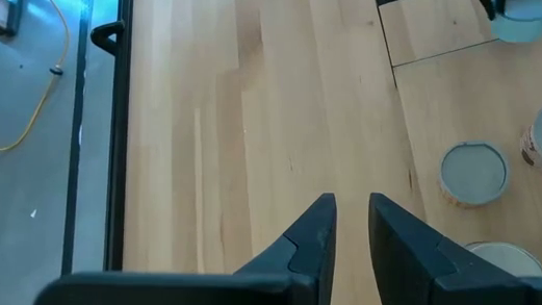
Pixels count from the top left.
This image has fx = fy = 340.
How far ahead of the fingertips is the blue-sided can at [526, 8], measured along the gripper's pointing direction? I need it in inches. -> 11.5 in ahead.
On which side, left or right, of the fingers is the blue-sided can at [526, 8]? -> Right, no doubt.
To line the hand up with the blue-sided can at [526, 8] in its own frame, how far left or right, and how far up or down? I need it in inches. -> Shift 8.3 in right and 2.9 in up.
